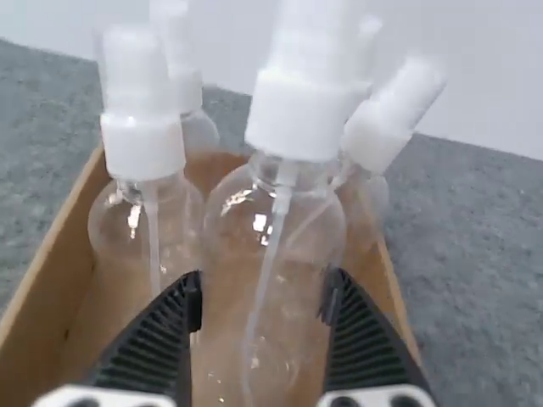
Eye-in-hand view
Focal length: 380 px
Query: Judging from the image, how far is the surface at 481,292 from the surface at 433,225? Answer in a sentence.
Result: The 3D distance between the surface at 481,292 and the surface at 433,225 comes to 61mm.
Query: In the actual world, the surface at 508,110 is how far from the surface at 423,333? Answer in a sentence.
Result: The distance separating the surface at 508,110 and the surface at 423,333 is roughly 267mm.
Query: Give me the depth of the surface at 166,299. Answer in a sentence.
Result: The surface at 166,299 has a depth from the camera of 108mm.
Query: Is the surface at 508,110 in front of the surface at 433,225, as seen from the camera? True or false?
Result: false
